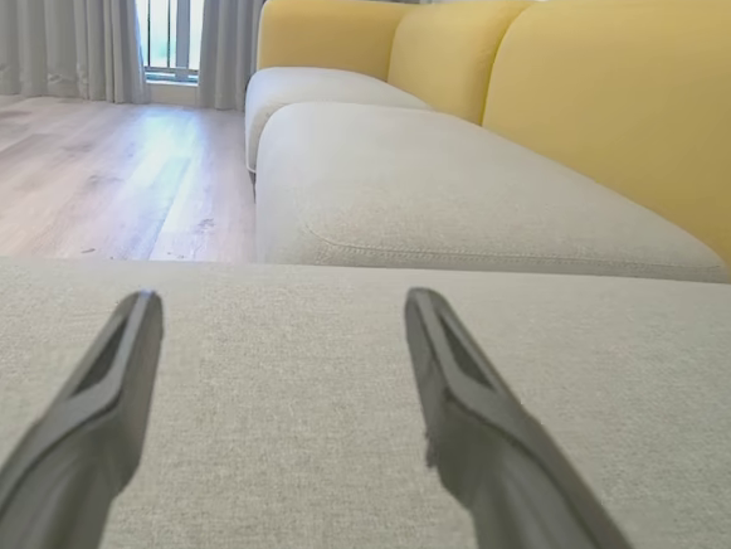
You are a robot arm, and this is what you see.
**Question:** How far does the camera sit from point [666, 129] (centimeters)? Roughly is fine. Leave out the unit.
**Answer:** 101

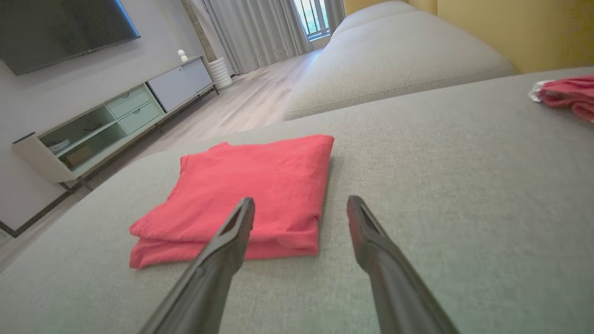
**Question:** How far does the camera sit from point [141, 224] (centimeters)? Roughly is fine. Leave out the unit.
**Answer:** 25

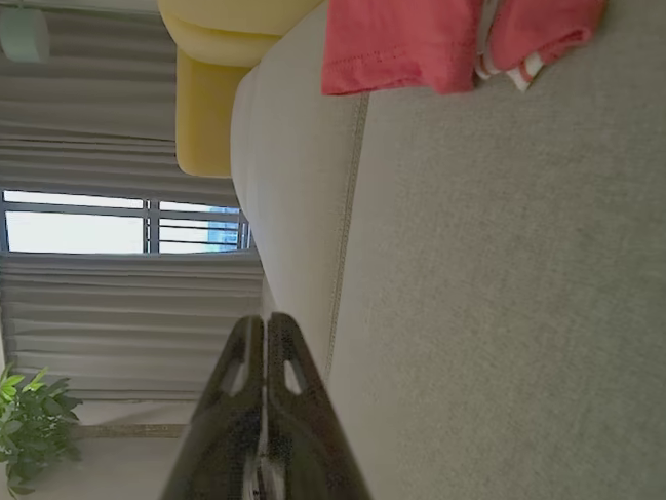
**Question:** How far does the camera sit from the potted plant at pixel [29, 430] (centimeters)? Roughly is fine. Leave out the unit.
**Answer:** 294

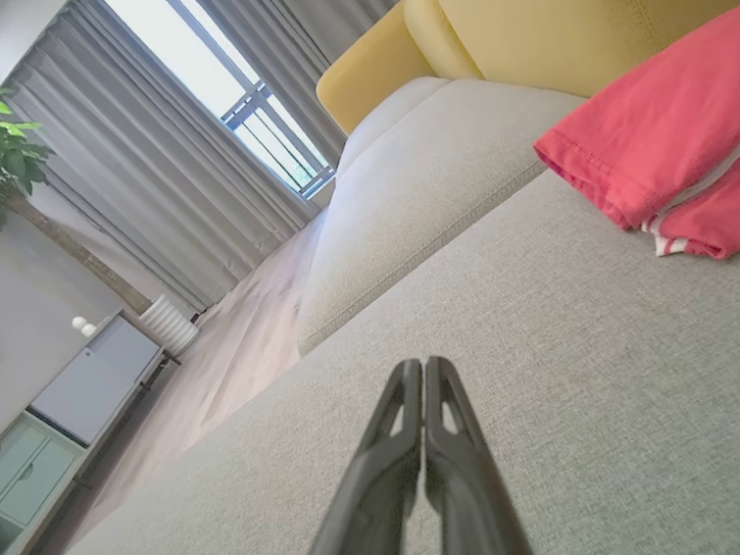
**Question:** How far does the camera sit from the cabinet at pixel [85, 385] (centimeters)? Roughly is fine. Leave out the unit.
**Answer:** 251

